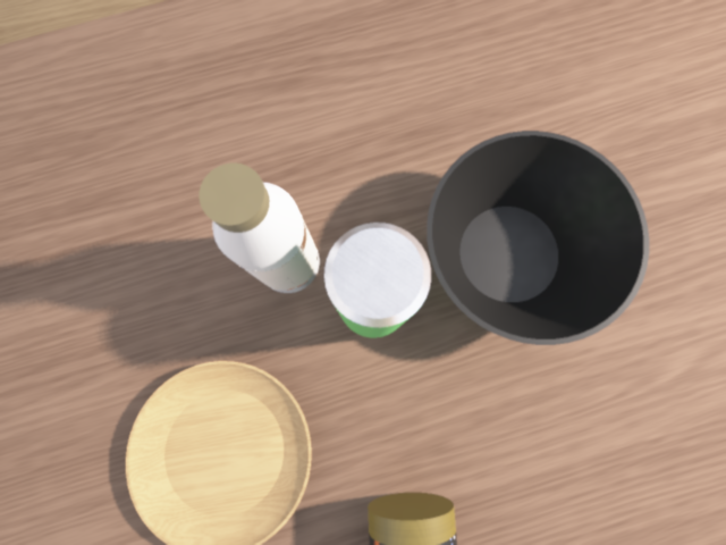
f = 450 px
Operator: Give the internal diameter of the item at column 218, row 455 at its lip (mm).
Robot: 127 mm
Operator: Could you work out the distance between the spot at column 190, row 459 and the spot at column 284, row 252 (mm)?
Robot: 189 mm
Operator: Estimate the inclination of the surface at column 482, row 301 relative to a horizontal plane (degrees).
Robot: 60°
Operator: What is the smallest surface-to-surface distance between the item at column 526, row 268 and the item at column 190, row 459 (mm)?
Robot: 134 mm
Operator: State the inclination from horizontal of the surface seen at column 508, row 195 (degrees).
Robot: 59°
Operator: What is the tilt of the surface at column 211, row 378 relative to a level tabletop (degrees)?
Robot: 29°
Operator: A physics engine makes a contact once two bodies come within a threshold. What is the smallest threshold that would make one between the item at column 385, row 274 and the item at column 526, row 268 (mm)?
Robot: 15 mm
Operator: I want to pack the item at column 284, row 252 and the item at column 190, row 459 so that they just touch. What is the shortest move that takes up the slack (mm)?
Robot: 59 mm
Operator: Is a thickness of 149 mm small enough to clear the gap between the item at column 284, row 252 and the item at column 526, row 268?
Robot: nope
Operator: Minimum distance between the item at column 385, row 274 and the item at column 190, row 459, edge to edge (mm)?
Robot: 63 mm
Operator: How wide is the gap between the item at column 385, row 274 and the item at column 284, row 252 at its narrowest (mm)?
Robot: 24 mm
